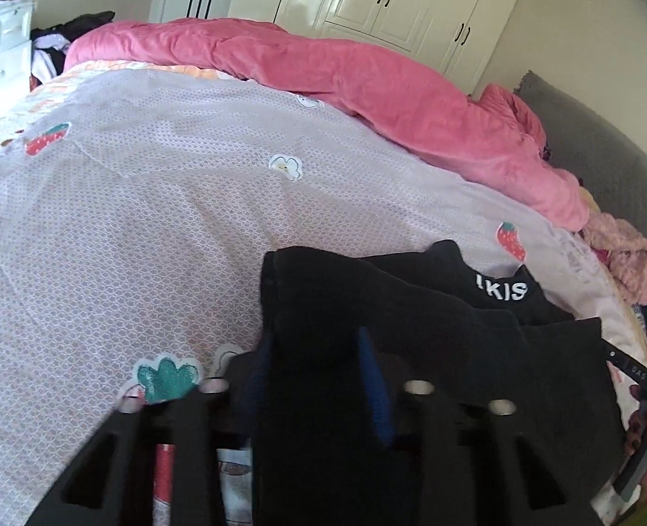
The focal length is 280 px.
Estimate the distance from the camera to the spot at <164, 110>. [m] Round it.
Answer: 0.26 meters
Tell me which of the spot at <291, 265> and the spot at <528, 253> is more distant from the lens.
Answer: the spot at <528, 253>
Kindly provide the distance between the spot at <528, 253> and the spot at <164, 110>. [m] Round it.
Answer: 0.52 meters
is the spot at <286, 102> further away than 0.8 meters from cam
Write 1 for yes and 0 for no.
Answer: 0
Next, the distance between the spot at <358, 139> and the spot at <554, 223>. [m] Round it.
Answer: 0.50 meters
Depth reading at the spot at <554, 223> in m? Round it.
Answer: 0.48 meters
